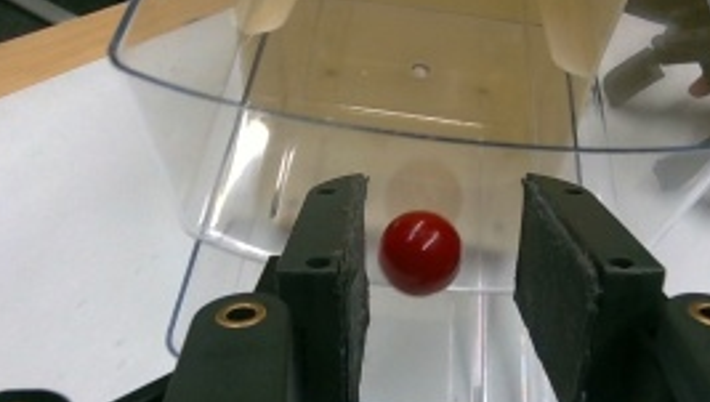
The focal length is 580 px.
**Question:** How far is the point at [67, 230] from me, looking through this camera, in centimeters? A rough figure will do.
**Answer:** 27 centimeters

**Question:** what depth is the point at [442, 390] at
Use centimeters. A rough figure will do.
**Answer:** 22 centimeters

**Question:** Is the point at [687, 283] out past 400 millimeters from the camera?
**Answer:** no

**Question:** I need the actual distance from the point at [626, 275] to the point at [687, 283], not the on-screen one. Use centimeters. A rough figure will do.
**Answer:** 23 centimeters

